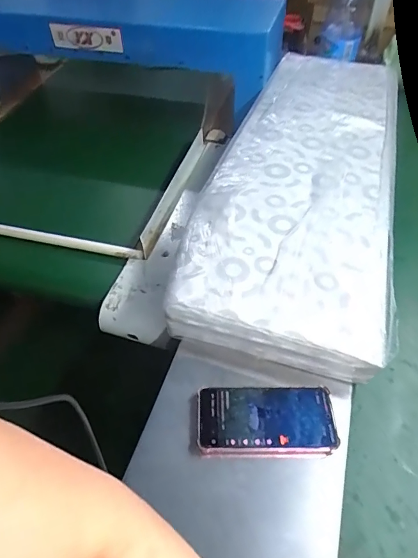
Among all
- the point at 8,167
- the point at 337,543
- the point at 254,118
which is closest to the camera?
the point at 337,543

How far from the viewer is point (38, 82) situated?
4.478ft

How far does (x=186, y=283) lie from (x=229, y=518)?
0.954ft

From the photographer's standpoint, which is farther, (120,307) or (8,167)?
(8,167)

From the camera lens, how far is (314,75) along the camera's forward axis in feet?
3.546

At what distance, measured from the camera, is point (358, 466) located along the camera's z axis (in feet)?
1.611

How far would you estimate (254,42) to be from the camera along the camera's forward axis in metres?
0.966

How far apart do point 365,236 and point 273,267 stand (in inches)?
6.46

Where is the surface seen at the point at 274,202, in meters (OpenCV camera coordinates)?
(0.112, -0.130, 0.701)

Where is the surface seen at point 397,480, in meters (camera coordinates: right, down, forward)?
(0.223, 0.238, 0.486)

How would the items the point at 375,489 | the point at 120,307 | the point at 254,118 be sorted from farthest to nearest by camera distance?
1. the point at 254,118
2. the point at 120,307
3. the point at 375,489

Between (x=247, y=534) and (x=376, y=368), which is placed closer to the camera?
(x=247, y=534)

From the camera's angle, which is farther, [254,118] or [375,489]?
[254,118]

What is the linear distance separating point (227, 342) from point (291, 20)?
1369mm

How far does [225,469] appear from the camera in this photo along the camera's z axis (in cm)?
47.0

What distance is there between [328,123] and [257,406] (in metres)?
0.639

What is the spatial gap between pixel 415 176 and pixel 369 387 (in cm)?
49.4

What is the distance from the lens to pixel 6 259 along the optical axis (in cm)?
82.5

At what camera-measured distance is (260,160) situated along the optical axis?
2.605 feet

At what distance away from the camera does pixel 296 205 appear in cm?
69.6

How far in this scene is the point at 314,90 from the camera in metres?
1.008

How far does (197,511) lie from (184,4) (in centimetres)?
108.1

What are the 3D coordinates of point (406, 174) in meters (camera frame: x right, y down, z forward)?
(0.395, -0.209, 0.821)
